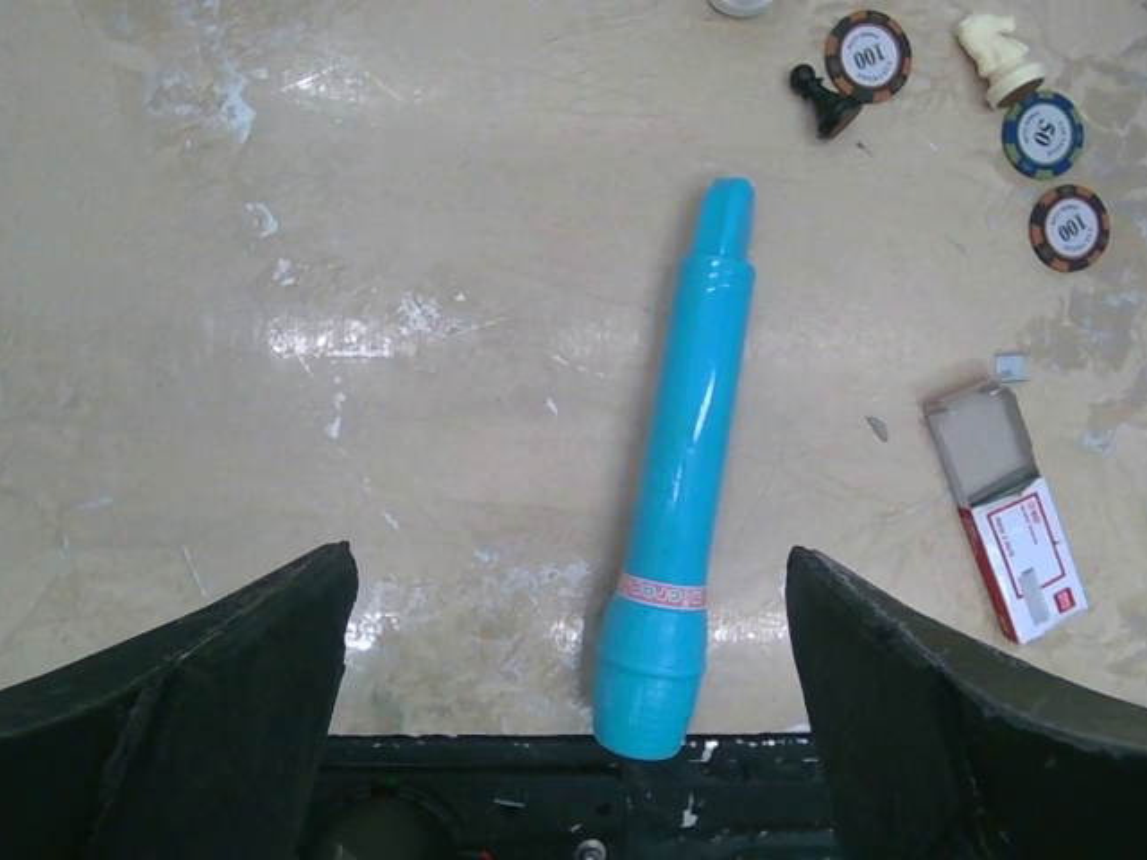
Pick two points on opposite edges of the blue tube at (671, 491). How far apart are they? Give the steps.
Physical size ≈ 23.0 cm
Opposite edges: (637, 759), (712, 185)
Apparent size = √((712 − 637)² + (759 − 185)²) = 579 px
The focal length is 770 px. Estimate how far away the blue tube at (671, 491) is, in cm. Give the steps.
Depth = focal length × physical size ÷ apparent size = 770 × 23.0 ÷ 579 = 30.6 cm
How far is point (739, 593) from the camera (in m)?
0.343
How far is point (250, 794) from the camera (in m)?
0.102
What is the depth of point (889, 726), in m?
0.095
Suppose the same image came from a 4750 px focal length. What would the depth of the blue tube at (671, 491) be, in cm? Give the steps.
Depth = focal length × physical size ÷ apparent size = 4750 × 23.0 ÷ 579 = 188.7 cm
